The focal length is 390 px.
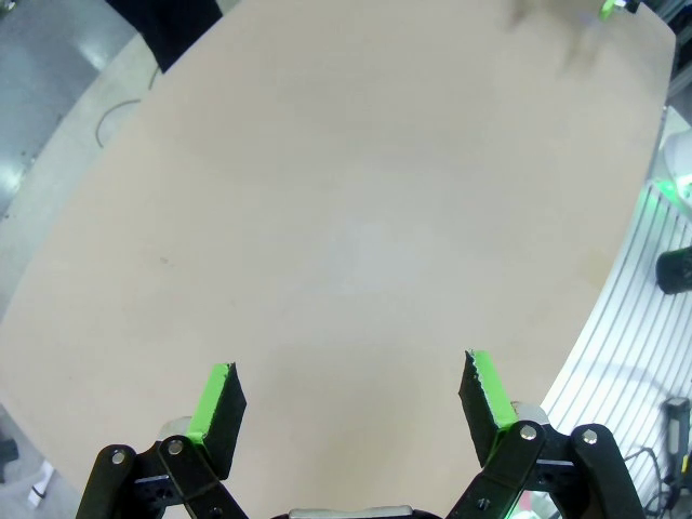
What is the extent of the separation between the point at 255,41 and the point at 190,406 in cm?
44.3

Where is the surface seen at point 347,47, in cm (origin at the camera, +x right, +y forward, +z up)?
(0.2, 44.0, 27.3)

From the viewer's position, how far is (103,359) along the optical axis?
0.377m

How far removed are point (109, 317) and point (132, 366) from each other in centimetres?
6.1

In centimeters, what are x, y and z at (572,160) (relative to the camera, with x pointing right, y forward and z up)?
(28.6, 42.5, 13.2)

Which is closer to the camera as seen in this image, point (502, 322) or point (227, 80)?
point (502, 322)

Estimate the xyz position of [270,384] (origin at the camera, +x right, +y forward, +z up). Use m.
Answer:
(-0.076, 0.379, -0.120)

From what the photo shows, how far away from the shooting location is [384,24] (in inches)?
17.59

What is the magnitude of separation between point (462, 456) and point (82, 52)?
2210mm

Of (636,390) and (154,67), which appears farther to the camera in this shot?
(154,67)

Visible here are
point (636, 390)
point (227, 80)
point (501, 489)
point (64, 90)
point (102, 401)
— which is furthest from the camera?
point (64, 90)

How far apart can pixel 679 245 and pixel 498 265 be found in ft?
1.685

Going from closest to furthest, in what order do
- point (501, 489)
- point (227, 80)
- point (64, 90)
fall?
point (501, 489) < point (227, 80) < point (64, 90)

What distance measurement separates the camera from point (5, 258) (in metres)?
1.277

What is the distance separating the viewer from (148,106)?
42.4cm

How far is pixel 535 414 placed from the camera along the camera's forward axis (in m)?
0.096

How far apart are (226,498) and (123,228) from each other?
1.339ft

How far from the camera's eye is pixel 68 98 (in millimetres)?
1400

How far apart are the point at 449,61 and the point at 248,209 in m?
0.311

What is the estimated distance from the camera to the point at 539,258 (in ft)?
1.330

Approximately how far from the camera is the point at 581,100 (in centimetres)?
44.0

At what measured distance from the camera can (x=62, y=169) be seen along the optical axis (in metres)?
1.340
